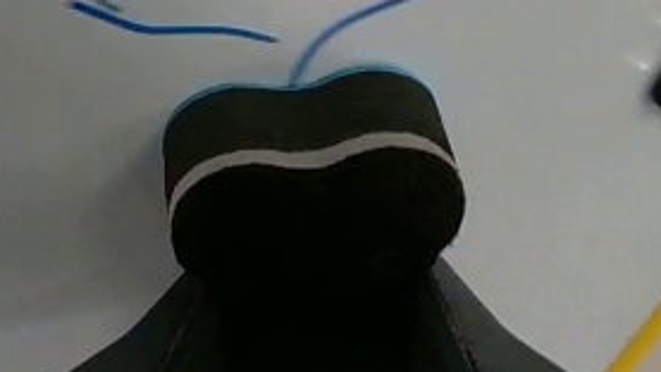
Give me a length estimate for the small black eraser block. Give it in millimetres. Return JSON. Answer: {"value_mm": 39}
Would a 60 mm slot accommodate the small black eraser block widthwise? Return JSON. Answer: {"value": true}
distance camera the small black eraser block
Give it in millimetres. Return JSON. Answer: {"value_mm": 125}
